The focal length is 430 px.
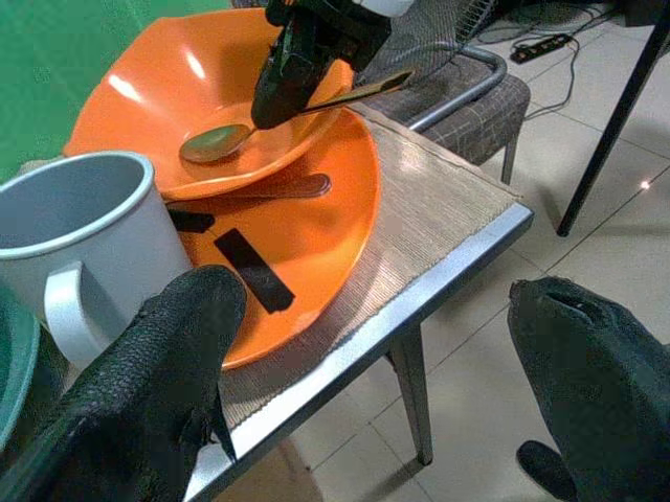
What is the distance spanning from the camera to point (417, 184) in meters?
0.28

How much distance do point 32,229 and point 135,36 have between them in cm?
23.8

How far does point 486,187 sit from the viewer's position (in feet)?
0.89

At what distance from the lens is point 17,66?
0.33 metres

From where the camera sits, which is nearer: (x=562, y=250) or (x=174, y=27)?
(x=174, y=27)

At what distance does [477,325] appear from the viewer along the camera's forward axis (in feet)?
2.94

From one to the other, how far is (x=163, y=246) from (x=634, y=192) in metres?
1.14

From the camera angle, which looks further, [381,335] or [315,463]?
[315,463]

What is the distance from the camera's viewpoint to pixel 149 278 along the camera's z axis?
7.76 inches

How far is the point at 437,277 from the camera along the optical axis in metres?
0.24

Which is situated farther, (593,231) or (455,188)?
(593,231)

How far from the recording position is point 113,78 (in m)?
0.31

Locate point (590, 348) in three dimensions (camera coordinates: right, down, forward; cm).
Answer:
(4.3, 1.6, 7.2)

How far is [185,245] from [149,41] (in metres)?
0.16

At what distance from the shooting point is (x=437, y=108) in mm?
724

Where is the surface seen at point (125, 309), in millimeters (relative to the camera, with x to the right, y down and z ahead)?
(-95, 25, 192)

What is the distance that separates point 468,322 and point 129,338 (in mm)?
905
